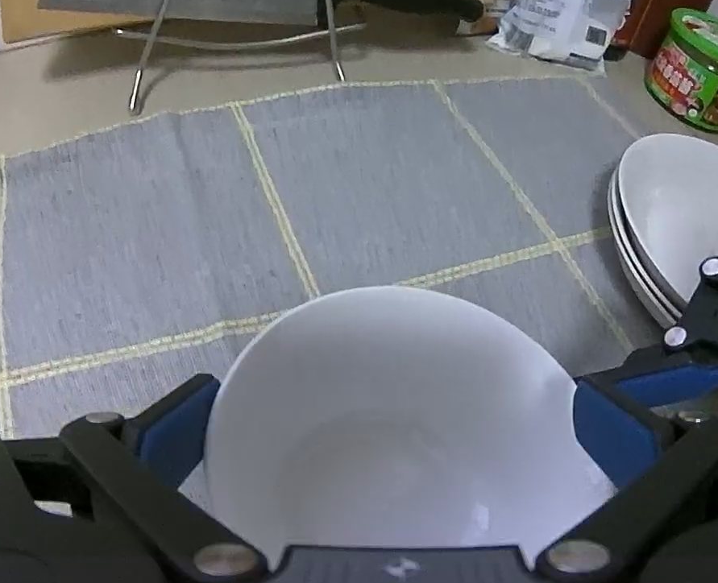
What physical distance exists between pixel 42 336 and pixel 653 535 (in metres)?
0.254

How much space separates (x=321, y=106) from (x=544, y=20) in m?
0.212

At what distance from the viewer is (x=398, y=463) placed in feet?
0.590

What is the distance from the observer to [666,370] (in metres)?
0.154

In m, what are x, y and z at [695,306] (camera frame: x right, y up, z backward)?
(0.101, -0.006, -0.162)

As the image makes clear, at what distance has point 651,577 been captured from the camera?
5.2 centimetres

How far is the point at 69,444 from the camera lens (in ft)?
0.287

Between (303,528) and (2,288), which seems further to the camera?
(2,288)

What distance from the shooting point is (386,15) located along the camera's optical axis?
0.469 metres

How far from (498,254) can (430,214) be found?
0.044m

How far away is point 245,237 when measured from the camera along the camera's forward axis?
298mm

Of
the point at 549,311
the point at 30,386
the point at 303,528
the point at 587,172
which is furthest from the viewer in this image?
the point at 587,172

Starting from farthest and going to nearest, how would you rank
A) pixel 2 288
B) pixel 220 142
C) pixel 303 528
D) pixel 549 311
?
pixel 220 142
pixel 549 311
pixel 2 288
pixel 303 528

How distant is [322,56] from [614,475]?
37.2cm

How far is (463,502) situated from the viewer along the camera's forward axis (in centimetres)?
17.7

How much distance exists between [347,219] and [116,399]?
152mm

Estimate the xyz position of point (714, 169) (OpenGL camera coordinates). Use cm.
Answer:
(24.2, 8.0, -35.3)

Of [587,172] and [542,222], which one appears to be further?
[587,172]

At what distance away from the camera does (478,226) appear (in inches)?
13.02

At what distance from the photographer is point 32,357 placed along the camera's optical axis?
237mm

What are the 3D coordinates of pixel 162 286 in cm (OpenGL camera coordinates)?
(-9.2, 0.1, -27.2)

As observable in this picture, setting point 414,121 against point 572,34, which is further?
point 572,34

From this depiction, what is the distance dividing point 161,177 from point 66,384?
13.0 cm
